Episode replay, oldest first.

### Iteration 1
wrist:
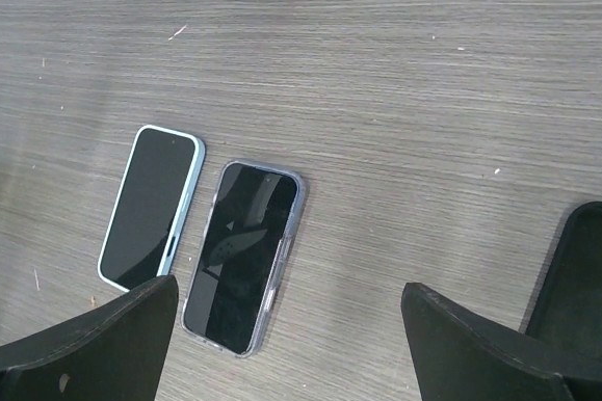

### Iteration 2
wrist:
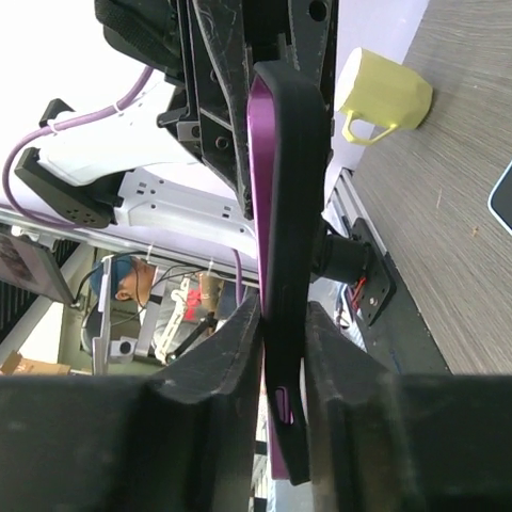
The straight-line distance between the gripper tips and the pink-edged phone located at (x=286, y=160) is 7 cm.
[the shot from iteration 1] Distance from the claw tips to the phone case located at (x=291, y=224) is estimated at 16 cm.
